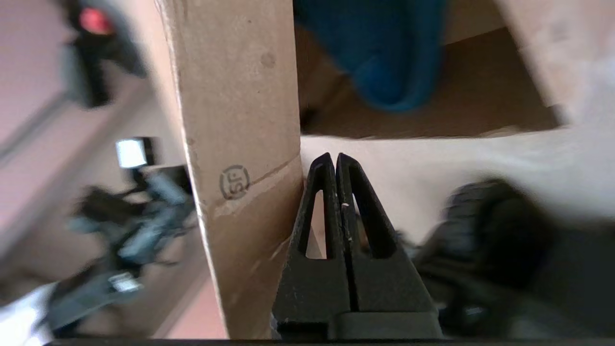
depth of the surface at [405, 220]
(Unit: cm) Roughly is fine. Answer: 84 cm
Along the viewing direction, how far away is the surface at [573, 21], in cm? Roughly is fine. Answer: 25 cm
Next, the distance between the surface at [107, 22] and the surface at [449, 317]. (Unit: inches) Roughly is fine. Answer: 38 in
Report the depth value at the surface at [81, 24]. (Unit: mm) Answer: 800 mm
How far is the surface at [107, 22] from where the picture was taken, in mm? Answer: 771 mm
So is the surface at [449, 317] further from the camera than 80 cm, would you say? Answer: No
